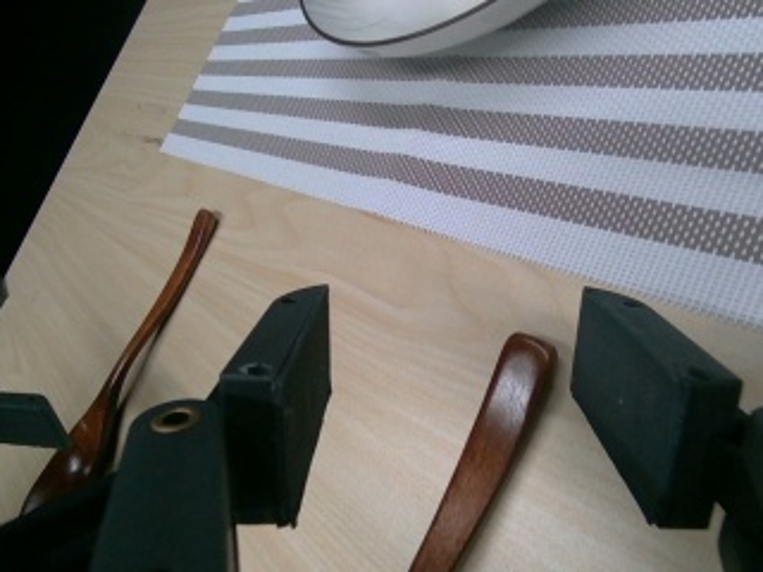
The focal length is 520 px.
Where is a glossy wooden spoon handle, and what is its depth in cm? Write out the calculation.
Location: (523, 370)
Opposite edges: (462, 449), (508, 469)
Size in pixels = √((508 - 462)² + (469 - 449)²) = 50 px
Real size ≈ 1.3 cm
Distance = focal length × real size / size in pixels = 520 × 1.3 / 50 = 13.5 cm
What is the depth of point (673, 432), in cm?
7.1
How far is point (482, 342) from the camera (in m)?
0.158
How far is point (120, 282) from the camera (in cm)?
32.5
